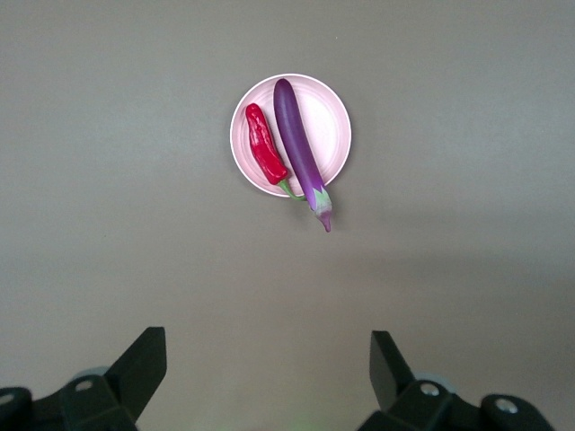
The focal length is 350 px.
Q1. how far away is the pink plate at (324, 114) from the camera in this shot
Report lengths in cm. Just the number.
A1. 58.3

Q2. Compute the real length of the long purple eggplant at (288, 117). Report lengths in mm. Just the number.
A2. 248

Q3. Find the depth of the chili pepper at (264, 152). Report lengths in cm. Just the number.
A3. 56.4

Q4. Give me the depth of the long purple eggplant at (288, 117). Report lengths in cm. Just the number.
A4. 54.7

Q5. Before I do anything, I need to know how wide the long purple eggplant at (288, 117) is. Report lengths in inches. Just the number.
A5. 1.5

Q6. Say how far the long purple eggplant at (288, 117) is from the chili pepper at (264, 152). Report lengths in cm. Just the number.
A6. 6.7

